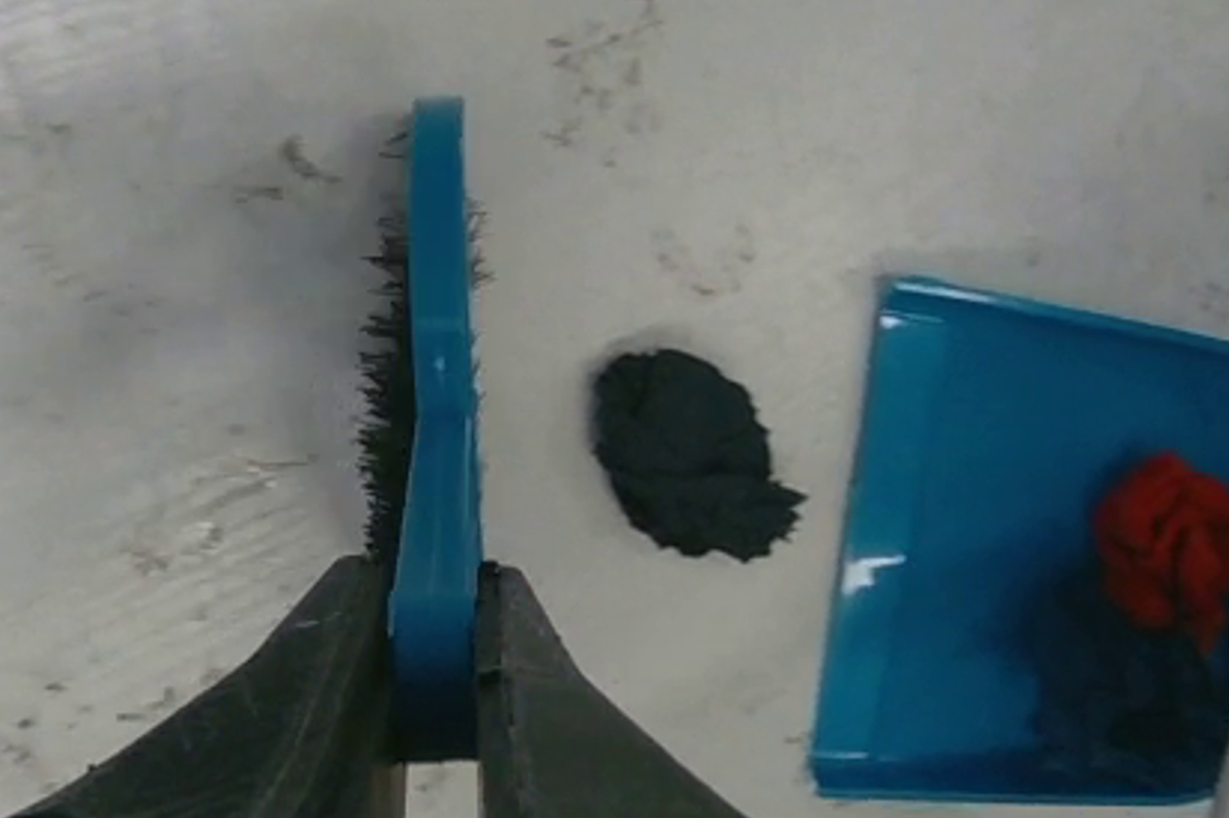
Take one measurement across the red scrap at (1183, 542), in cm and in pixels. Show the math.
True size ≈ 4.2 cm
Edge pixels: (1125, 614), (1227, 489)
Size in the image = √((1227 - 1125)² + (614 - 489)²) = 161 px
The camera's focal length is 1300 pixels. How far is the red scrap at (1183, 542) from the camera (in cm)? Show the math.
Distance = focal length × true size / size in the image = 1300 × 4.2 / 161 = 33.9 cm
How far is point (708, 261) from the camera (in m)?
0.285
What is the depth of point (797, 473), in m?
0.304
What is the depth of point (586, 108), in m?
0.269
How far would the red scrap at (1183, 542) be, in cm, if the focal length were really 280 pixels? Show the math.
Distance = focal length × true size / size in the image = 280 × 4.2 / 161 = 7.3 cm
